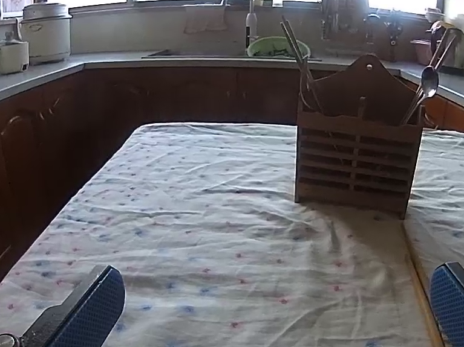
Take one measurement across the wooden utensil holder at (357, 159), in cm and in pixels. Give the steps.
True size ≈ 19.4 cm
Opposite edges: (348, 205), (368, 54)
Size in pixels = √((368 - 348)² + (205 - 54)²) = 152 px
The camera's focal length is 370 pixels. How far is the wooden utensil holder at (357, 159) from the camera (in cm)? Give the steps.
Distance = focal length · true size / size in pixels = 370 · 19.4 / 152 = 47.2 cm
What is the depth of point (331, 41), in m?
1.892
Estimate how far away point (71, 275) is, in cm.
29.8
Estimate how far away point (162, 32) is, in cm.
201.1
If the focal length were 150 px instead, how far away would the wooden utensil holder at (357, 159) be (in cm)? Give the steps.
Distance = focal length · true size / size in pixels = 150 · 19.4 / 152 = 19.1 cm
